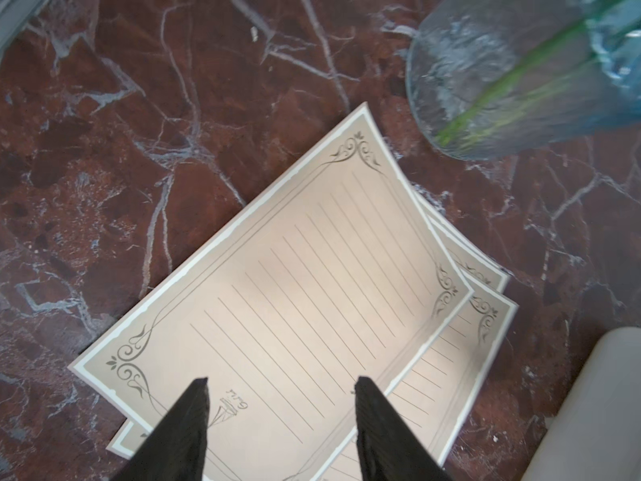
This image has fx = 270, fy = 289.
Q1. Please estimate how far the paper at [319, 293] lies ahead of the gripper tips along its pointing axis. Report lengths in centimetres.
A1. about 10.3 centimetres

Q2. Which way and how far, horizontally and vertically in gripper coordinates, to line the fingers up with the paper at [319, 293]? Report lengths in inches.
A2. right: 1.1 inches, down: 1.5 inches

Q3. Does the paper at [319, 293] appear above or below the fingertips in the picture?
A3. above

